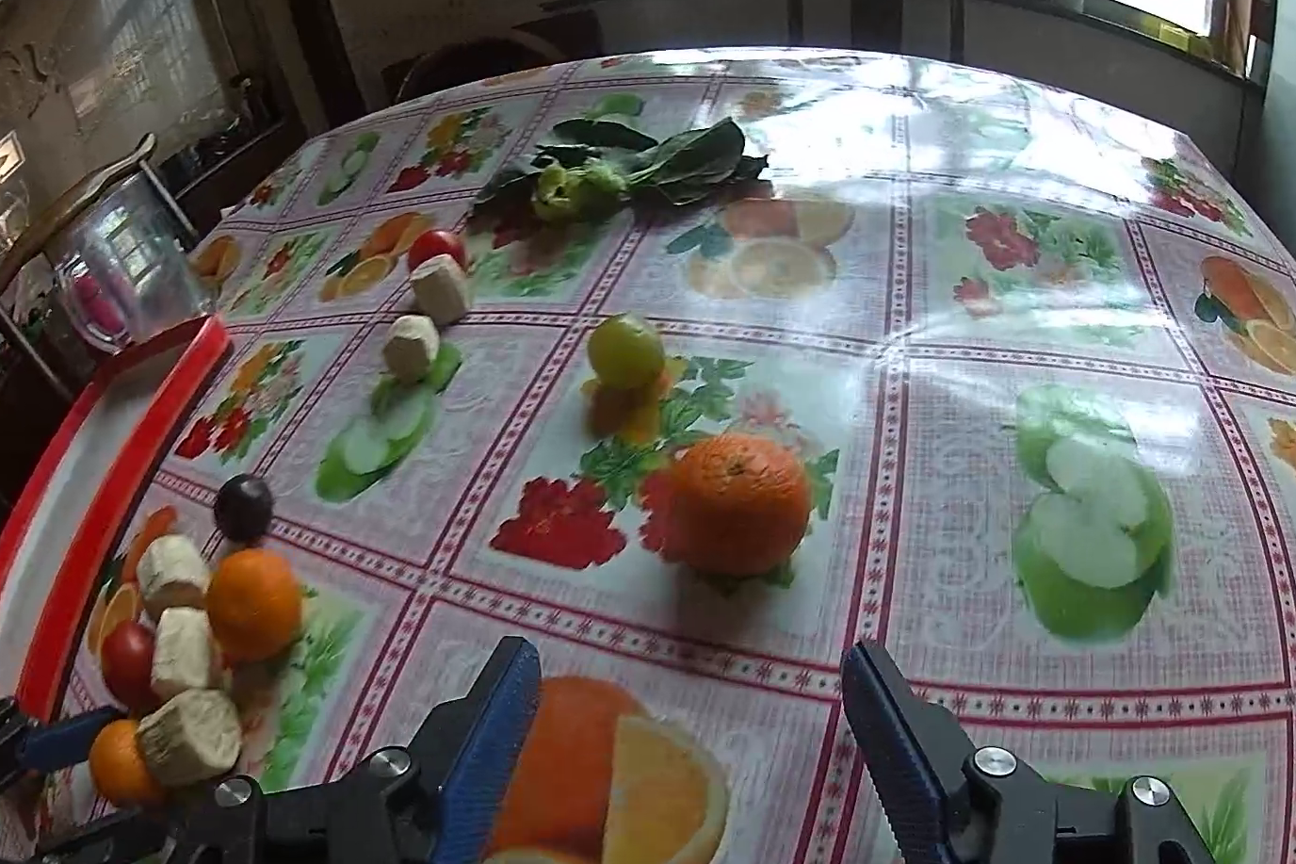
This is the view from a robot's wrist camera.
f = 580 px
The orange seen at <738, 492> is approximately three centimetres in width.
Measured from the camera, the orange seen at <738, 492> is thirteen centimetres away.
The depth of the small lime seen at <623, 343> is eighteen centimetres.
